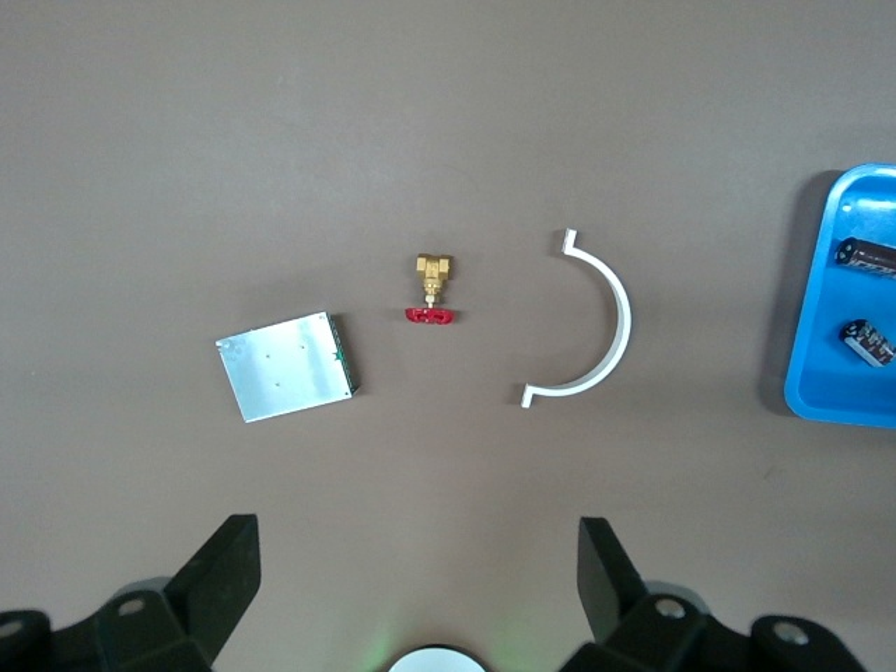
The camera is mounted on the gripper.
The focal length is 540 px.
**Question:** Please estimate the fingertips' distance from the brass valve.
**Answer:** ~43.2cm

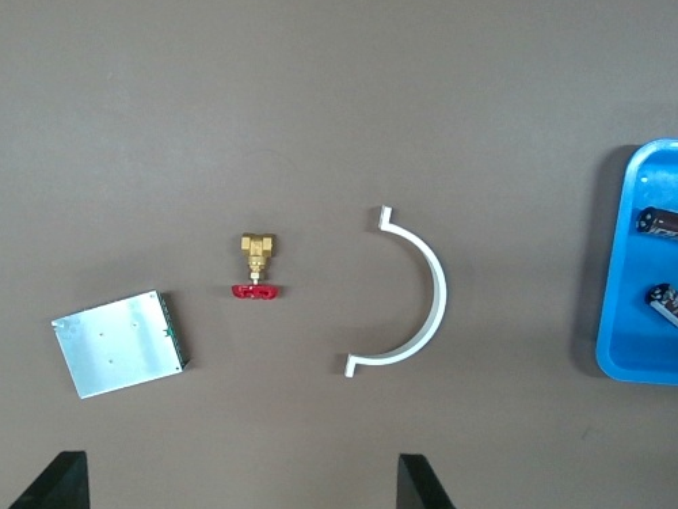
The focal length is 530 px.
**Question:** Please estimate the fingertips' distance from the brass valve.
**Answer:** ~43.4cm

